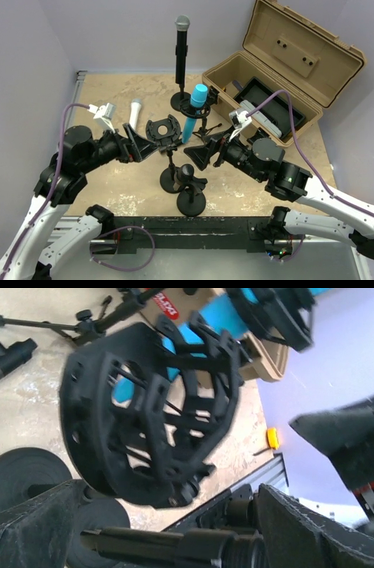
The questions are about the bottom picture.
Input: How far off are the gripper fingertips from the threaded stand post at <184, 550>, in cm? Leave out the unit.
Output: 12
